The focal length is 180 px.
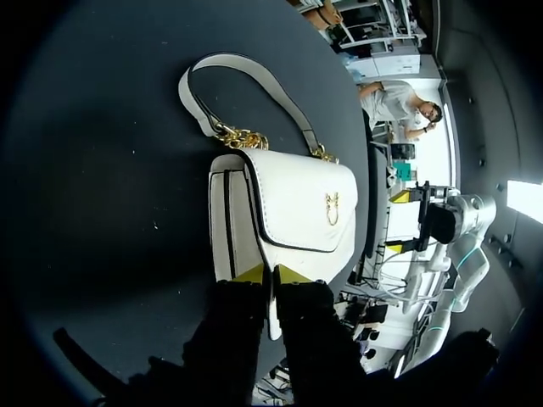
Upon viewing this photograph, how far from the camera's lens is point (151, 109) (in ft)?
0.28

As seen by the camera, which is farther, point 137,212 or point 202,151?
point 202,151

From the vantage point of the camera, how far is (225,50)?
0.392 ft

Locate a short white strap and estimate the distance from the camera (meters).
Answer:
(264, 80), 0.156 meters

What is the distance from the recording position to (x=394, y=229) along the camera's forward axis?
383.3cm

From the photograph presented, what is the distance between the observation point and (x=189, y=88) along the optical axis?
9.3 centimetres

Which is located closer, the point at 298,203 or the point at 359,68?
the point at 298,203

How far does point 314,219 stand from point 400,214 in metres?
4.87

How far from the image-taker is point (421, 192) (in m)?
0.27

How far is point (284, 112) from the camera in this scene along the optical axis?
0.19 metres

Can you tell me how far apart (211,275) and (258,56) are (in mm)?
225

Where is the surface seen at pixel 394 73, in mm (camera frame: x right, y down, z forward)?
(2879, -3012, 2629)

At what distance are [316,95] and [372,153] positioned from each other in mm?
867

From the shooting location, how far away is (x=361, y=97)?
121.8 centimetres

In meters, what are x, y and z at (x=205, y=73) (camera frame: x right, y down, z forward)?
(-0.053, -0.104, 0.111)

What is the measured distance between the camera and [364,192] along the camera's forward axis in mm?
564

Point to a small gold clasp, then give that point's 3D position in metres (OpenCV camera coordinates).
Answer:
(331,208), at (0.055, 0.006, 0.159)

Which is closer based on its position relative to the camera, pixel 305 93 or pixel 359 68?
pixel 305 93

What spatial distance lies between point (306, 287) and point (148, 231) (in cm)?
9.8
